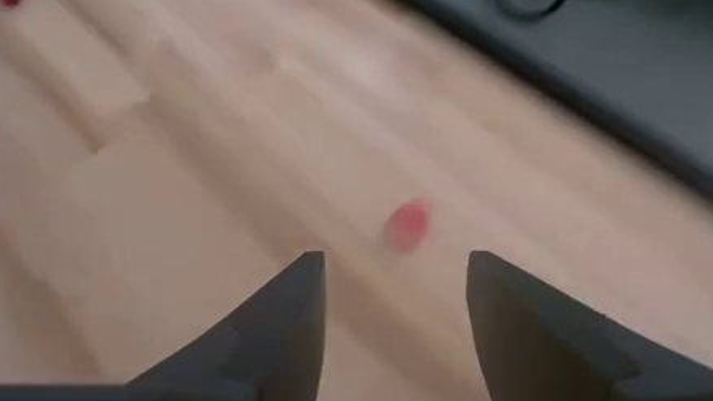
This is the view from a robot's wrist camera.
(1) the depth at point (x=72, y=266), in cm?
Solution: About 30.9 centimeters
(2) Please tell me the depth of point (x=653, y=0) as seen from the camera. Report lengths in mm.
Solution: About 2249 millimeters
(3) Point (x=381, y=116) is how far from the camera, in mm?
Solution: About 418 millimeters
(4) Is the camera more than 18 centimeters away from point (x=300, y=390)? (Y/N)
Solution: N
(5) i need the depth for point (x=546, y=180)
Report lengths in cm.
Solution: About 40.0 centimeters
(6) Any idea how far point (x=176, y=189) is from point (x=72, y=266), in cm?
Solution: About 7.7 centimeters
